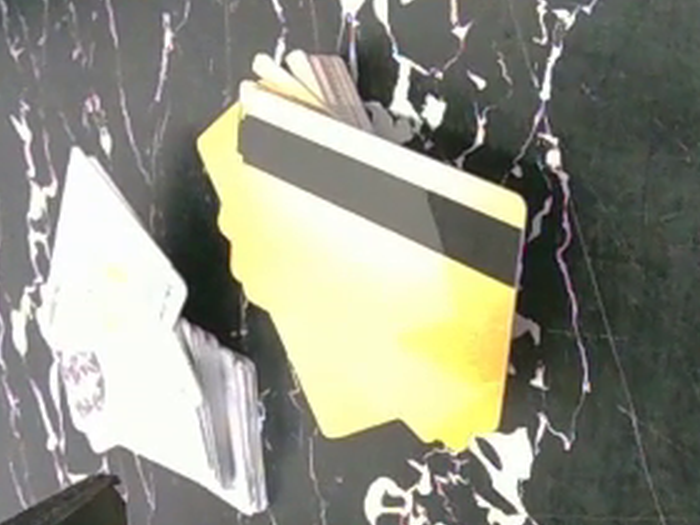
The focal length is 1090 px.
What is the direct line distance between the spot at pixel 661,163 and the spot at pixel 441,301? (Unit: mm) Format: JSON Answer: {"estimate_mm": 55}
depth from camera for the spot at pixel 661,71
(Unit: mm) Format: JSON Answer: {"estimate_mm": 197}
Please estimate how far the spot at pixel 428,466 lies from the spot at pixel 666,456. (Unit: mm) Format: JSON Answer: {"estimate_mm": 76}
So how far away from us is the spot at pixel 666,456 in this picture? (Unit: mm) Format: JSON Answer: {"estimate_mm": 219}
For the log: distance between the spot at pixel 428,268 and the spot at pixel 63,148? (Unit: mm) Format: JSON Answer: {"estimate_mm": 193}
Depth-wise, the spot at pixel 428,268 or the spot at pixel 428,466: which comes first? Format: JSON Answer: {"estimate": "spot at pixel 428,268"}
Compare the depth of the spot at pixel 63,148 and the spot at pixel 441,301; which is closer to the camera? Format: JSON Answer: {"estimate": "spot at pixel 441,301"}
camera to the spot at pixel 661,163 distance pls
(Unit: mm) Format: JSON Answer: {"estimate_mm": 202}
